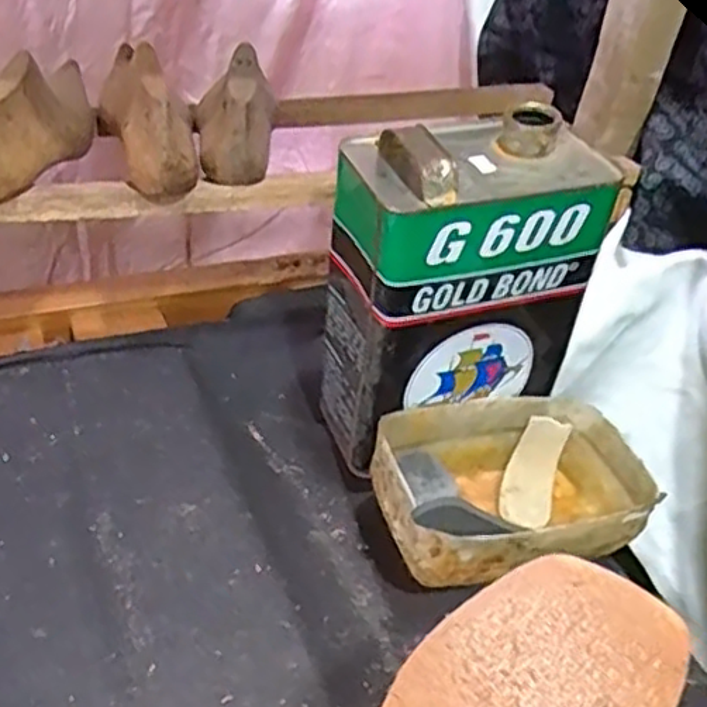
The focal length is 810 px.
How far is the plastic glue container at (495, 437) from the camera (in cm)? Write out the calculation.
Edges: (374, 496), (662, 496)
Real size ≈ 20.6 cm
Size in the image = 662 − 374 = 288 px
Depth = focal length × real size ÷ size in the image = 810 × 20.6 ÷ 288 = 57.9 cm
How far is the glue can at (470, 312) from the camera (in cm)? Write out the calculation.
Edges: (366, 137), (366, 476)
Real size ≈ 25.3 cm
Size in the image = 476 − 137 = 339 px
Depth = focal length × real size ÷ size in the image = 810 × 25.3 ÷ 339 = 60.5 cm
